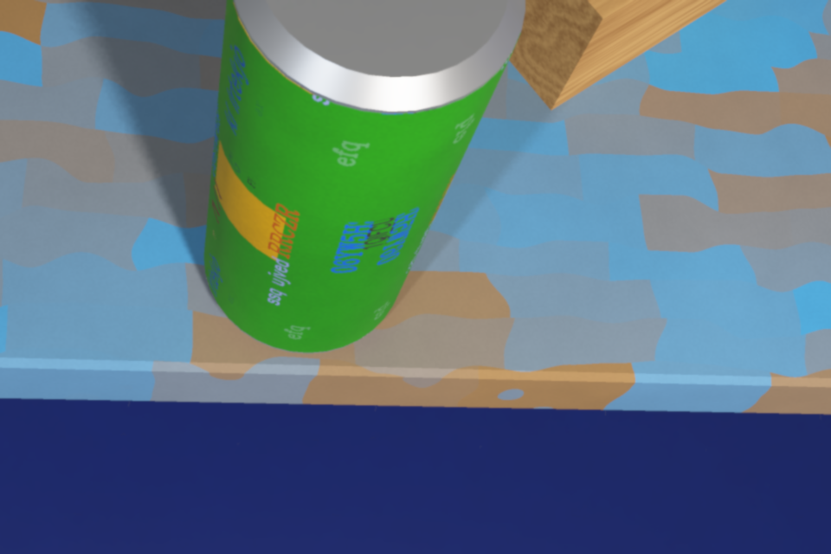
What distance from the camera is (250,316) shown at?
1.038 feet

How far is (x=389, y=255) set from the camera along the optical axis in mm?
281

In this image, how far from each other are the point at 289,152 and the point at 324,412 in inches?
37.43

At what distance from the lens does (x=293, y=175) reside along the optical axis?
0.797 feet

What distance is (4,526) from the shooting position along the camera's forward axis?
1.08 meters

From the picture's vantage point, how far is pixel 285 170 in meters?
0.24

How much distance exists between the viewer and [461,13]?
0.726 feet

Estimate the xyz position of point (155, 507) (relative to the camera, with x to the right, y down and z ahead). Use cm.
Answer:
(-22.7, 20.1, 111.2)

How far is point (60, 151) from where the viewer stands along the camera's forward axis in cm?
34.3

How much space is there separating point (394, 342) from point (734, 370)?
0.10m

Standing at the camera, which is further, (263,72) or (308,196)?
(308,196)

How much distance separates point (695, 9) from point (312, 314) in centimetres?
16.6

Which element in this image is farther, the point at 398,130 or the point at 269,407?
the point at 269,407

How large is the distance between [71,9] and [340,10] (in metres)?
0.17

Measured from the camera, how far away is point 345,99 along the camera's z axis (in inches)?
8.45

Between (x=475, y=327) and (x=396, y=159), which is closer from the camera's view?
(x=396, y=159)

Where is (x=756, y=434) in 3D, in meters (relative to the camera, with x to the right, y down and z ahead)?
(0.334, 0.154, 1.247)
